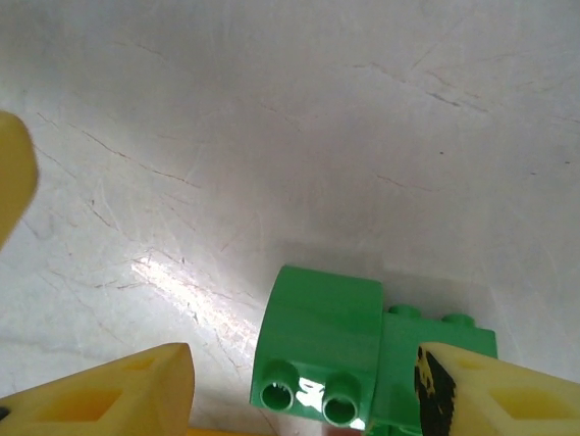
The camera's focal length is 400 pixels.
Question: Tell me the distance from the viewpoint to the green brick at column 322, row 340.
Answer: roughly 4.1 in

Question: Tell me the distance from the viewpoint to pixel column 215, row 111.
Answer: roughly 4.9 in

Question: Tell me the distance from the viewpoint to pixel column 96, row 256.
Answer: roughly 5.5 in

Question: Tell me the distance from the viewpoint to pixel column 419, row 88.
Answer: roughly 4.5 in

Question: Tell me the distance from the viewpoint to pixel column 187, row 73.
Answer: roughly 4.9 in

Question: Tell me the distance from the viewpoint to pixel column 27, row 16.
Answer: roughly 5.1 in

